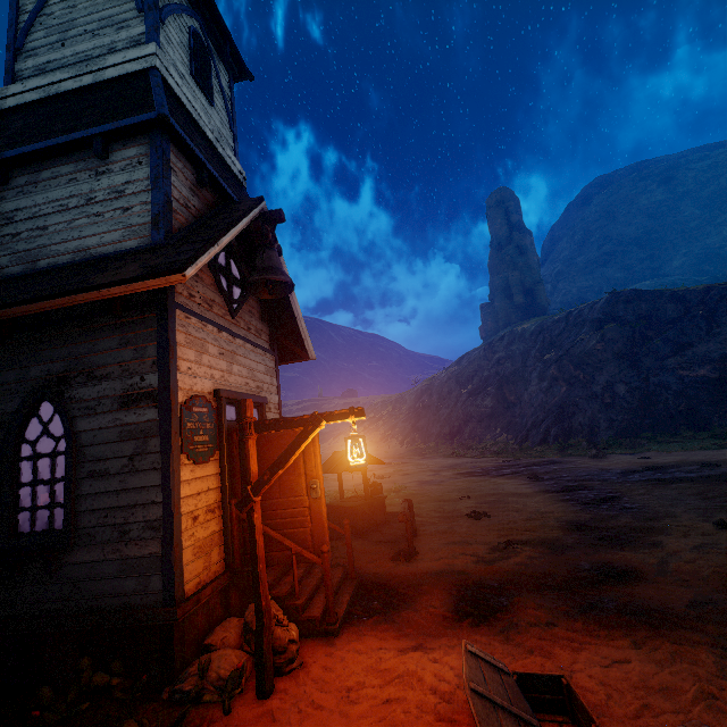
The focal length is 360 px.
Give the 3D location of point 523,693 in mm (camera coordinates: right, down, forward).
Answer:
(1495, 3090, 3404)

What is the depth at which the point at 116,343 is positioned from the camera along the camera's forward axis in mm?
5234

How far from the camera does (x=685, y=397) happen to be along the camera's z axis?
2266cm

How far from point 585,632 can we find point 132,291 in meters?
7.09

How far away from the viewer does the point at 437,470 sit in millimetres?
22344

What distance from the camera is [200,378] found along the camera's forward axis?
5730 millimetres

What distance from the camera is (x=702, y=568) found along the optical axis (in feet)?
18.7

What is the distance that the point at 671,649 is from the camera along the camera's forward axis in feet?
13.1

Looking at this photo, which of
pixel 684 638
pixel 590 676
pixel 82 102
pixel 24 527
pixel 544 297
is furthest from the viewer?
pixel 544 297

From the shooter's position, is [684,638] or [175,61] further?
[175,61]

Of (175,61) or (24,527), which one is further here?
(24,527)

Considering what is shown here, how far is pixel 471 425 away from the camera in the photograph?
3856 cm

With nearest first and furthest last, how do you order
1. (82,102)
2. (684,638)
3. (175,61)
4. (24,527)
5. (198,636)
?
(684,638), (198,636), (82,102), (175,61), (24,527)

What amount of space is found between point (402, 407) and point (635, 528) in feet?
150

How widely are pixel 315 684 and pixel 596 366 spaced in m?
31.5

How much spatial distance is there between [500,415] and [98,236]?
36345 millimetres

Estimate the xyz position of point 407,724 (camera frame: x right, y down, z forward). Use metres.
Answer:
(0.42, 3.44, 3.47)

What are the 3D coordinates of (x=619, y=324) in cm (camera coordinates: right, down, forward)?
(2211, -338, 3138)

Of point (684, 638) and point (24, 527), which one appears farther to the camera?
point (24, 527)

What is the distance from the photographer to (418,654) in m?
4.48

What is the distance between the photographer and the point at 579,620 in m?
4.75

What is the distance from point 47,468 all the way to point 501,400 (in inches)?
1411

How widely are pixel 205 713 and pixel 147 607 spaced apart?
1363 millimetres
